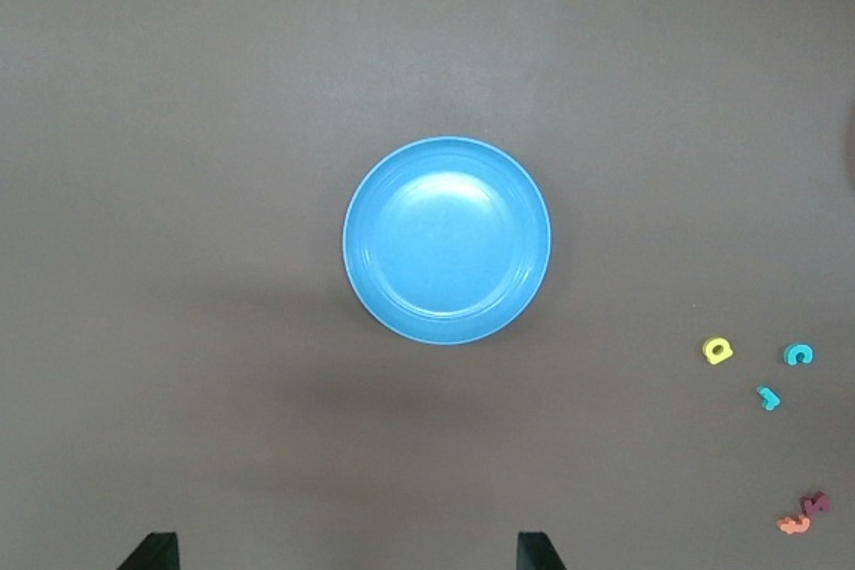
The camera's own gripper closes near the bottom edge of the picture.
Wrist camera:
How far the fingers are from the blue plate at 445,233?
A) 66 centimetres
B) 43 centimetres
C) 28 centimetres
B
